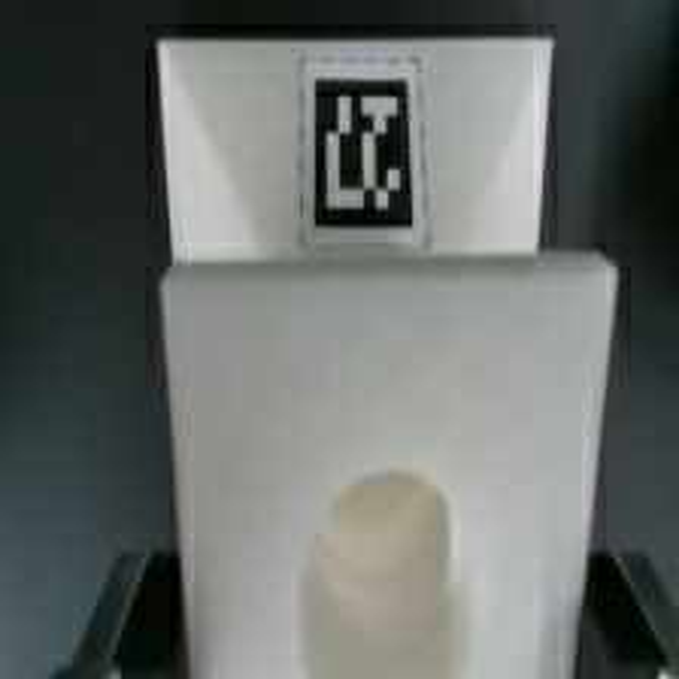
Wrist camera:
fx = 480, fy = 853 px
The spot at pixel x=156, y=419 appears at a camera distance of 13.0 cm.
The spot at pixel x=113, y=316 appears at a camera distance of 12.4 cm.
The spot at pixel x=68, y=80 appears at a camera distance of 11.3 cm.
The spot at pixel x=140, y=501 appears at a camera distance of 13.4 cm.
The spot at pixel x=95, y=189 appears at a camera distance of 11.8 cm.
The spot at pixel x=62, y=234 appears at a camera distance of 11.9 cm.
